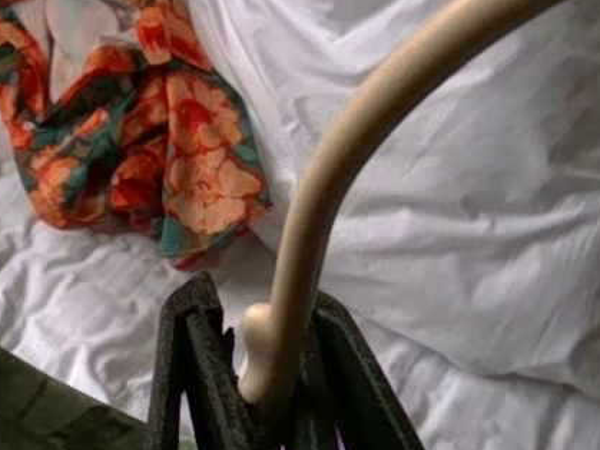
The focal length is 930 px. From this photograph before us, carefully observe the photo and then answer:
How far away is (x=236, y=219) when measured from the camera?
35.47 inches

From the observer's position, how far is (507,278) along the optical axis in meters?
0.92

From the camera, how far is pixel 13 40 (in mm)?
1011

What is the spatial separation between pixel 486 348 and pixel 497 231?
0.413 ft

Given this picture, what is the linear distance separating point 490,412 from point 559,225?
0.659 feet

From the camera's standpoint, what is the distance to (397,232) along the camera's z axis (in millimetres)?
924

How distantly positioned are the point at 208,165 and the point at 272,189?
0.07m

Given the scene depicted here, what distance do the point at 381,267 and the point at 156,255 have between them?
0.23 meters

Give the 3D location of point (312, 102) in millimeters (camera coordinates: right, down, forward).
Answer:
(9, -116, 924)

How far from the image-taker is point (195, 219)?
89.8cm

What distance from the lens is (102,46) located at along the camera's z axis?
0.91 meters

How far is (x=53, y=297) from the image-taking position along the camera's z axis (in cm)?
87.0

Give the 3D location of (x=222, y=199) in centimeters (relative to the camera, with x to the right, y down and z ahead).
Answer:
(-7.7, -2.3, 90.6)

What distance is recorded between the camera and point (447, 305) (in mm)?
939

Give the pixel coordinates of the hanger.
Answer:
[430,58]
